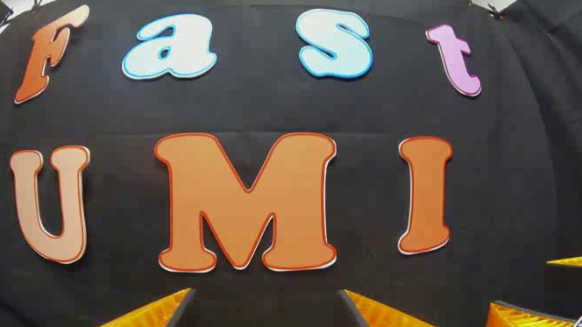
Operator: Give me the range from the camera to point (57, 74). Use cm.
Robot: 48.3 centimeters.
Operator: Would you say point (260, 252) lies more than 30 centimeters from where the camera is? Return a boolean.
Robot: True
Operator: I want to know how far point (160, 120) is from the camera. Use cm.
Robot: 50.8 centimeters.
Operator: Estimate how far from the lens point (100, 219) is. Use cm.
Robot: 47.1 centimeters.
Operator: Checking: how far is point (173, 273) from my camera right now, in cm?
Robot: 48.7 centimeters.
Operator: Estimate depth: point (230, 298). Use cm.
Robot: 49.5 centimeters.
